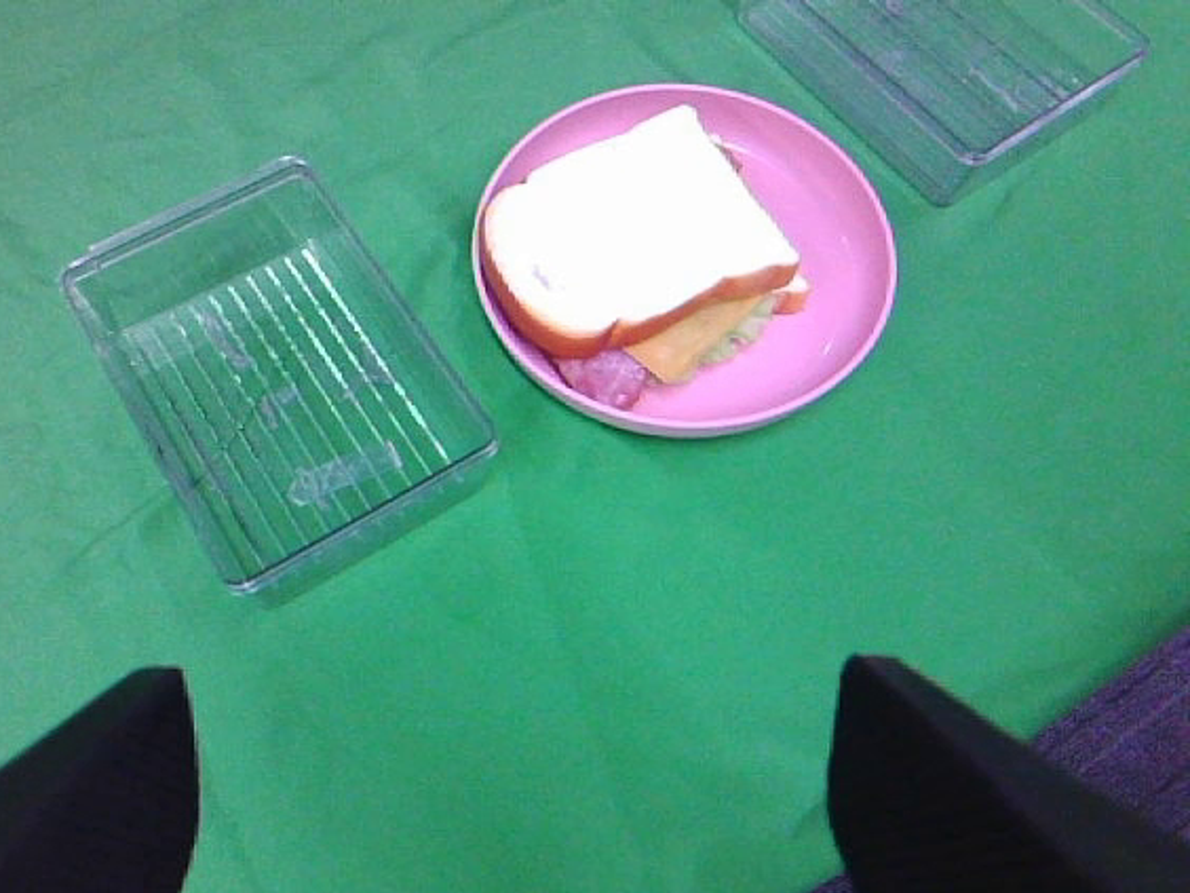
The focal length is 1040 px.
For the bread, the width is five inches.
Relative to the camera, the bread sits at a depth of nineteen inches.
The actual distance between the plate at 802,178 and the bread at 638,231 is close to five inches.
